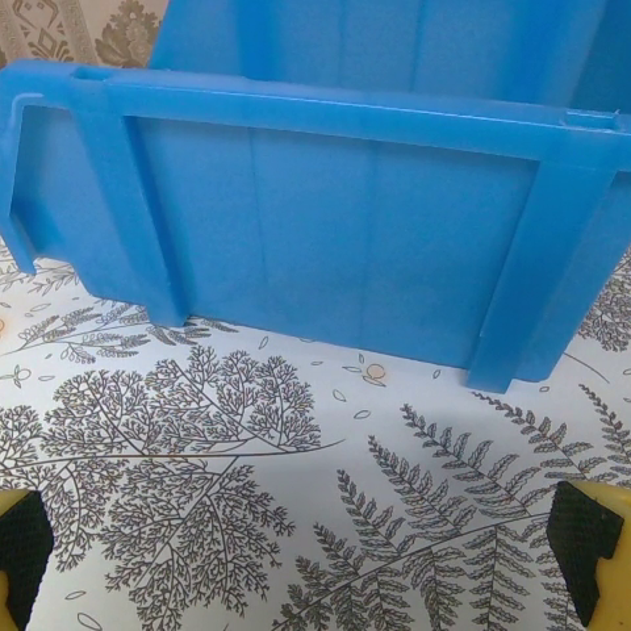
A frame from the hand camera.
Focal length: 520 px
For the hand to aim right at the blue bin at column 329, row 224, up or down according to its camera? Answer in a sentence.

In the wrist camera image, pointing straight at the blue bin at column 329, row 224 requires the gripper to move up.

Should the end effector go left or right so it's aligned with the blue bin at column 329, row 224? Answer in a sentence.

The side of the gripper that the blue bin at column 329, row 224 is on is the right.

How much reach is still needed along the approach axis to get level with the blue bin at column 329, row 224? Answer in a sentence.

Along the tool axis, the blue bin at column 329, row 224 sits beyond the tool tip by 0.097 meters.

